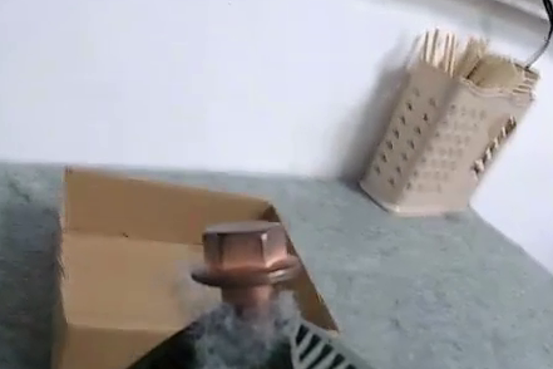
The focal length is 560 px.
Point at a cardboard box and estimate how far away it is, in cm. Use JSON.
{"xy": [131, 247], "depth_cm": 41.4}
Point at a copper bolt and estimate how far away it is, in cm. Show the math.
Position in the image: (247, 260)
Endpoints: (217, 287), (278, 223)
Span in the image = sqrt((278 - 217)^2 + (287 - 223)^2) = 88 px
Physical span: about 1.7 cm
Distance = focal length * physical span / span in the image = 560 * 1.7 / 88 = 10.8 cm
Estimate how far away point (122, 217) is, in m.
0.40
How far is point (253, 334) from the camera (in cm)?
11.2
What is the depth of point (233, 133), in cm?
53.6
